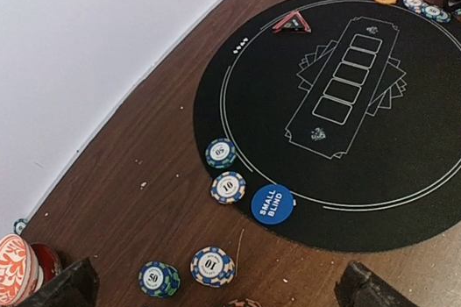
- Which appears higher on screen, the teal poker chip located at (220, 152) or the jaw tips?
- The teal poker chip located at (220, 152) is higher in the shot.
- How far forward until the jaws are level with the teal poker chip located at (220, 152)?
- 27.2 centimetres ahead.
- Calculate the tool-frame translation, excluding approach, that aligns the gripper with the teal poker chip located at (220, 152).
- It's 0.4 centimetres to the right and 9.6 centimetres down in the gripper's frame.
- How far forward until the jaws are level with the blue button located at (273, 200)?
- 19.9 centimetres ahead.
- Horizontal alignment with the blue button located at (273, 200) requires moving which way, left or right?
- Right, judging by the image.
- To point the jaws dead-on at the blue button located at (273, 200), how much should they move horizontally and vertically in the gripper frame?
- The alignment correction needed for the blue button located at (273, 200) in the tool frame is 6.3 centimetres to the right and 11.9 centimetres down.
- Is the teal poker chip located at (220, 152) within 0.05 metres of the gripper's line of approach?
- No.
